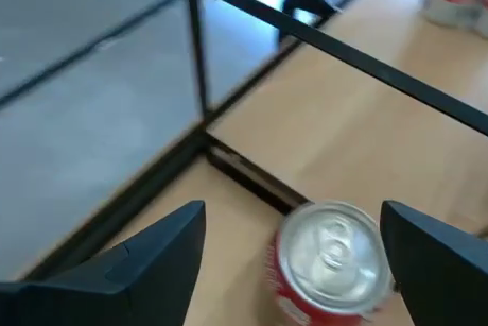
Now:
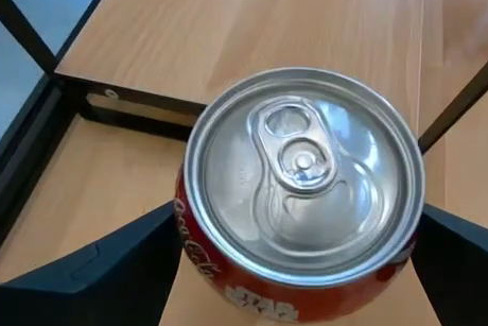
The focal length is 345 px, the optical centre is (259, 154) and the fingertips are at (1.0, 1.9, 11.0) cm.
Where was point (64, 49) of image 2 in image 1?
[220, 110]
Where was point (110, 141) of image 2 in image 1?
[218, 183]
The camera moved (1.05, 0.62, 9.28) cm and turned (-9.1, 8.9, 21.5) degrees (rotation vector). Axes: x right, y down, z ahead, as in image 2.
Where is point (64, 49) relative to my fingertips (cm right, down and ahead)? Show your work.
In image 1: (220, 110)
Lens distortion: small
Corrected for the turn = (220, 110) rotated by (9.1, -8.9, -21.5) degrees = (138, 81)
Disparity in x = 138 - 64 = 74 px
Pixels from centre = 138 - 259 = -121 px
Depth = (focal length · move right - pixels from centre · move ahead) / disparity = (345 · 1.05 - (-121) · 9.28) / 74 = (362.25 - (-1122.88)) / 74 = 1485.13 / 74 = 20.1 cm
Right of the camera ≈ -11.6 cm
Down from the camera ≈ -6.2 cm
From the fingertips = (right, down, depth) - fingertips = (-11.6, -6.2, 20.1) - (1.0, 1.9, 11.0) = (-12.6, -8.1, 9.1) cm
Would the fingertips close on that exact spot? no
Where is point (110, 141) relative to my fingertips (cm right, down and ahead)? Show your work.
In image 1: (218, 183)
Lens distortion: small
Corrected for the turn = (218, 183) rotated by (9.1, -8.9, -21.5) degrees = (167, 153)
Disparity in x = 167 - 110 = 57 px
Pixels from centre = 167 - 259 = -92 px
Depth = (focal length · move right - pixels from centre · move ahead) / disparity = (345 · 1.05 - (-92) · 9.28) / 57 = (362.25 - (-853.76)) / 57 = 1216.01 / 57 = 21.3 cm
Right of the camera = (x - centre x) · depth / focal length = (110 - 259) · 21.3 / 345 = -9.2 cm
Down from the camera = (y - centre y) · depth / focal length = (141 - 154) · 21.3 / 345 = -0.8 cm
From the fingertips = (right, down, depth) - fingertips = (-9.2, -0.8, 21.3) - (1.0, 1.9, 11.0) = (-10.2, -2.7, 10.3) cm
Would the fingertips close on that exact spot? no
